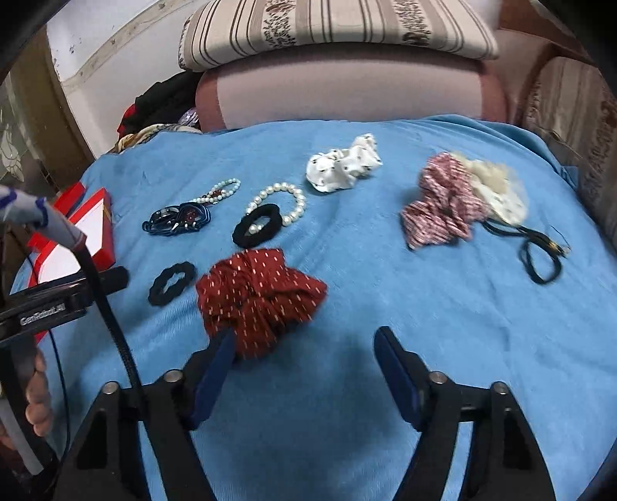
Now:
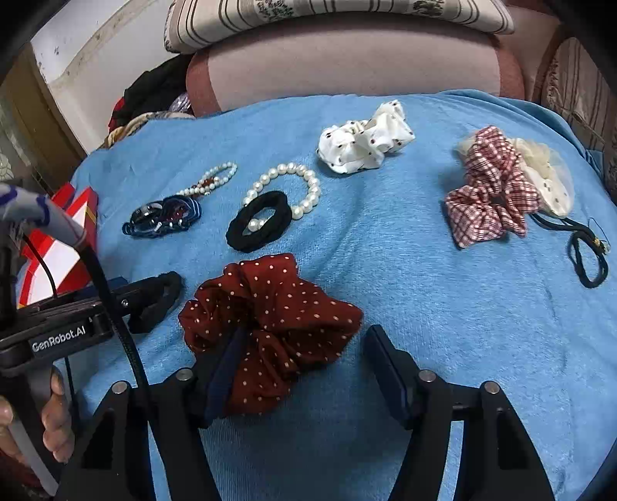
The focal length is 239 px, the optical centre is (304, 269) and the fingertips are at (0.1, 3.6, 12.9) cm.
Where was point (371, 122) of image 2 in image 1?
[348, 152]
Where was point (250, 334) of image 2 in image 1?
[249, 299]
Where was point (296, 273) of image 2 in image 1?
[283, 262]
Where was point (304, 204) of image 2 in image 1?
[292, 215]
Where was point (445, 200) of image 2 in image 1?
[401, 212]
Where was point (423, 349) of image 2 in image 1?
[372, 318]
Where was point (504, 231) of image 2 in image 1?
[451, 236]
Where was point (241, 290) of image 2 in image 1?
[244, 267]
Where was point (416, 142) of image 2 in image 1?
[386, 166]
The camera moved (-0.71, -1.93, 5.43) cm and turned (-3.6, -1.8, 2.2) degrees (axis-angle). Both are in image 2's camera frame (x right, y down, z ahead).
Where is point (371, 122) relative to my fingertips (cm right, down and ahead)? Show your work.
Match in image 1: (348, 152)
Lens distortion: too large to triangulate
Depth ≈ 15.2 cm
Right of the camera ≈ 5.2 cm
Down from the camera ≈ -11.2 cm
From the fingertips = (right, down, depth) − fingertips = (5.2, -11.2, 15.2) − (0.1, 3.6, 12.9) = (5.1, -14.8, 2.3) cm
Between the fingers? no
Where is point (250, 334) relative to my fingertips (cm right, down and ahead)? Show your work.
Match in image 1: (249, 299)
Lens distortion: small
Corrected for the turn = (249, 299) rotated by (3.6, 1.8, -2.2) degrees = (258, 286)
Parallax in y = 286 − 334 = -48 px
Pixels from centre = 286 − 269 = 17 px
Depth = (focal length × move down − pixels from centre × move ahead) ÷ parallax = (239 × (-1.93) − 17 × 5.43) ÷ (-48) = (-461.27 − 92.31) ÷ (-48) = -553.58 ÷ (-48) = 11.5 cm
Right of the camera ≈ -2.7 cm
Down from the camera ≈ 3.3 cm
From the fingertips = (right, down, depth) − fingertips = (-2.7, 3.3, 11.5) − (0.1, 3.6, 12.9) = (-2.8, -0.3, -1.4) cm
Between the fingers? maybe
